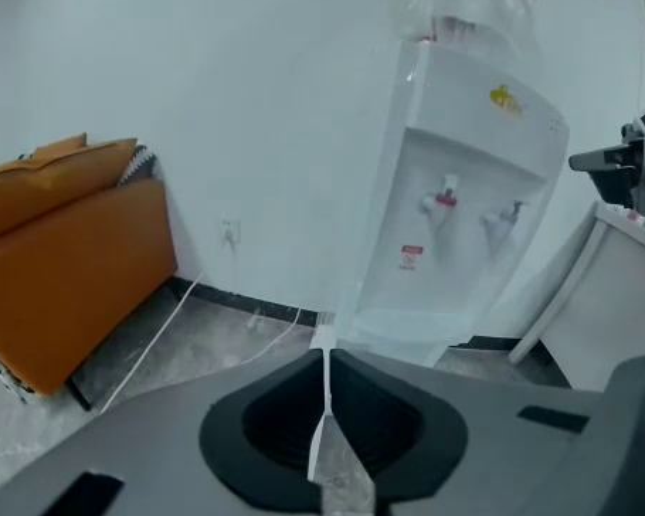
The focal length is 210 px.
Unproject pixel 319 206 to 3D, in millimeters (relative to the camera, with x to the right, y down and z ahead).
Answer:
(-9, -149, 602)

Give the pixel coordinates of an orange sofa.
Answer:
(54, 258)

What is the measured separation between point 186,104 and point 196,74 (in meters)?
0.094

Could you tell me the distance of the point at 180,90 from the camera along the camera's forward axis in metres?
0.469

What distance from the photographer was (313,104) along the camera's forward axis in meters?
0.460

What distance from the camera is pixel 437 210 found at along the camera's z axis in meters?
0.271

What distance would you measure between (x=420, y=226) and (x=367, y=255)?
0.296 feet

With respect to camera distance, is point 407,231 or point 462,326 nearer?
point 407,231

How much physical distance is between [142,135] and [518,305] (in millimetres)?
1576

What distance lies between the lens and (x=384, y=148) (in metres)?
0.207

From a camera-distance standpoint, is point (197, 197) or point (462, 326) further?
point (197, 197)

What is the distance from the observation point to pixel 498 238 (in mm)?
280

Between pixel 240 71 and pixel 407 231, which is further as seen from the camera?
pixel 240 71

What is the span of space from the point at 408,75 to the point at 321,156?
1.257 ft

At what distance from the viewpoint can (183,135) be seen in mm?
546

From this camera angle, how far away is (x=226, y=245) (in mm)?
731

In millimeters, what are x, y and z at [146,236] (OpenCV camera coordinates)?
(-618, -69, 632)

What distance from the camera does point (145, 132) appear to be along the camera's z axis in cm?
54.9
